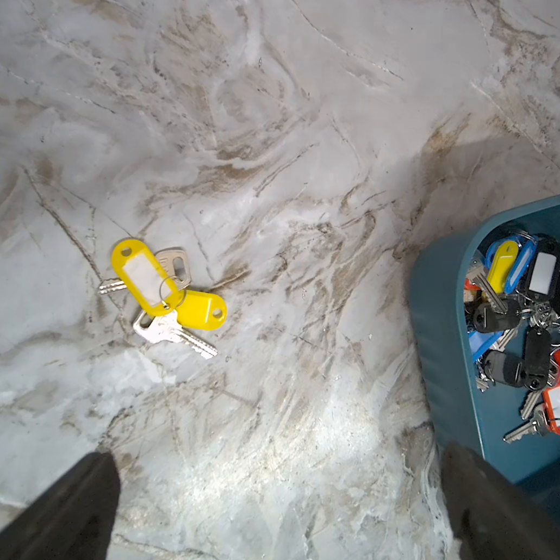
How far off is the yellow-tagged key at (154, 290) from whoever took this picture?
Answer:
21.3 centimeters
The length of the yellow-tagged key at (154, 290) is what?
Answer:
4.9 centimeters
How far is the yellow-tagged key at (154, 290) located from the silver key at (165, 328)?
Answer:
2.5 centimeters
